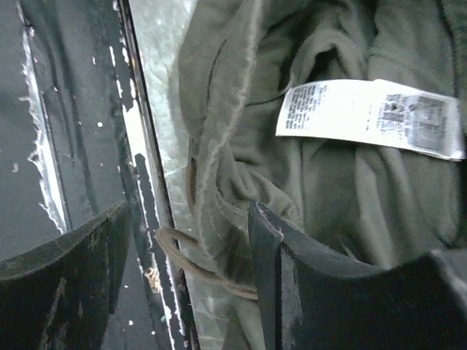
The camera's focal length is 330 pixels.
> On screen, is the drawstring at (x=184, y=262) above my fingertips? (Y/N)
N.
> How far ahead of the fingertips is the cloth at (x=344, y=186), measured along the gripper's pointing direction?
30 mm from the fingertips.
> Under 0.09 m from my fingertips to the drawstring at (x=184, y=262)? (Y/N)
Y
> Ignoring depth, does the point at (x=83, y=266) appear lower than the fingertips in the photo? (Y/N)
Y.
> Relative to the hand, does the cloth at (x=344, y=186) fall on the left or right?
Right, judging by the image.
